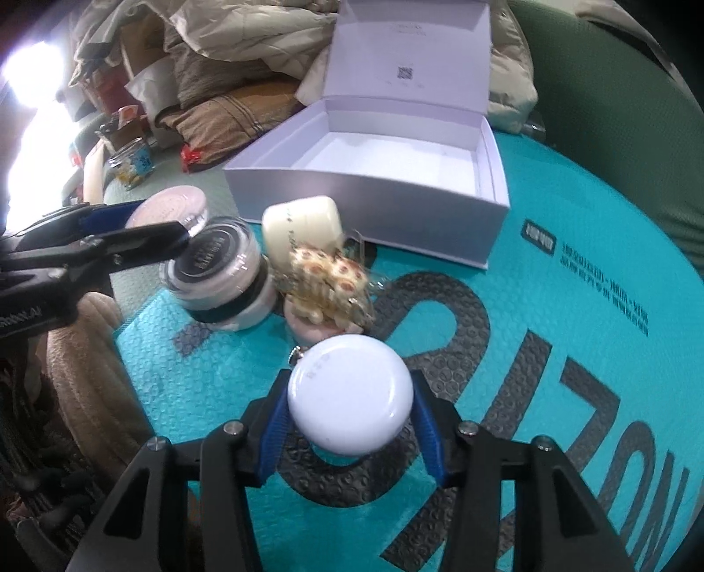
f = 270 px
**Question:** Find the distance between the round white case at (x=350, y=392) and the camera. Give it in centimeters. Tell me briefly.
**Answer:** The depth of the round white case at (x=350, y=392) is 10 centimeters.

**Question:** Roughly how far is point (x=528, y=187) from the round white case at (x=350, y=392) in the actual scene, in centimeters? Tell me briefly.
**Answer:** Taking depth into account, point (x=528, y=187) and the round white case at (x=350, y=392) are 31 centimeters apart.

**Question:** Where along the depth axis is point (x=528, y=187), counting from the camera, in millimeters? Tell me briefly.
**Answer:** Point (x=528, y=187) sits 247 millimeters from the camera.

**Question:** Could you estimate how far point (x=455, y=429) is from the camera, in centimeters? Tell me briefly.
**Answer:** From where the picture was taken, point (x=455, y=429) is about 8 centimeters away.

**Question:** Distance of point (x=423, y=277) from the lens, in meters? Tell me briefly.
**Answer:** From the lens, point (x=423, y=277) is about 0.19 meters away.

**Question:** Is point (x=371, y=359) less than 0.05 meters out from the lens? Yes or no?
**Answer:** No.

